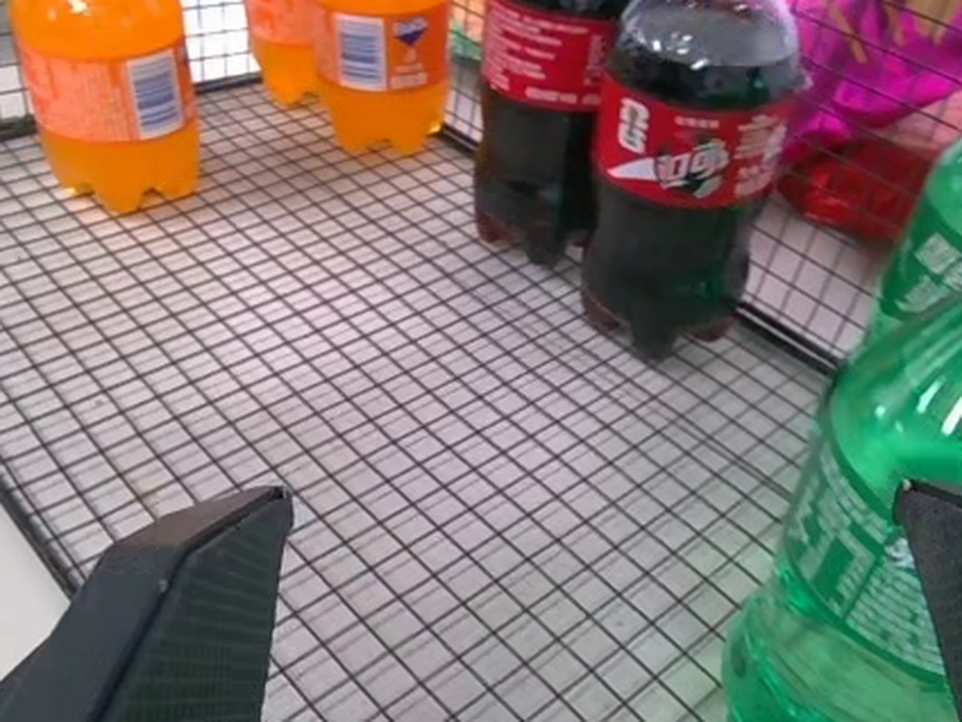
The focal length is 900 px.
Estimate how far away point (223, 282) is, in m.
0.352
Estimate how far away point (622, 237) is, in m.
0.303
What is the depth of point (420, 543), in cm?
27.0
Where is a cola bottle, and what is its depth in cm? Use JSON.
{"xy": [706, 73], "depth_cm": 26.6}
